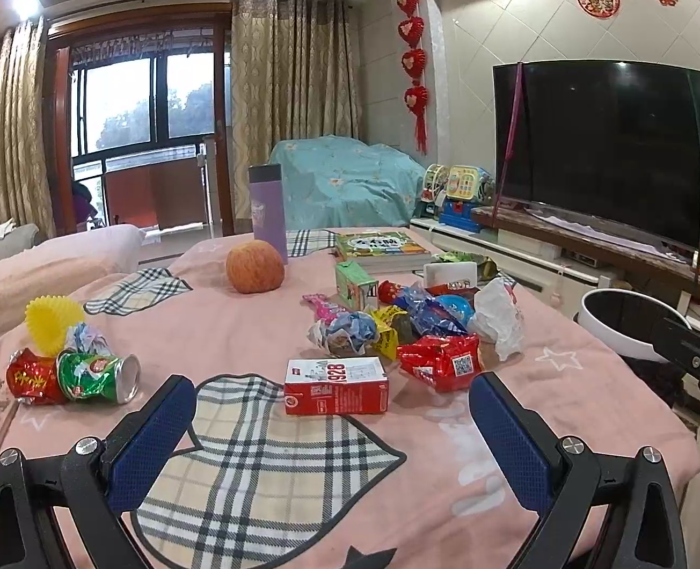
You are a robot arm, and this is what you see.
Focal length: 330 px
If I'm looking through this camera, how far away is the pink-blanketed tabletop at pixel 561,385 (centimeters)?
I'd estimate 27.8 cm.
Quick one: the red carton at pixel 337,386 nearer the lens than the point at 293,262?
yes
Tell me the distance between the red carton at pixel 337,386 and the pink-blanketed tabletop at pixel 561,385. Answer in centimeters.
22.9 cm
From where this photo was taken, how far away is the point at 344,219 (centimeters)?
The point at 344,219 sits about 181.0 cm away.
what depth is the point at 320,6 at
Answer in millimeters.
The depth is 2125 mm.
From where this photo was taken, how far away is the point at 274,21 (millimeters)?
Looks like 1975 mm.
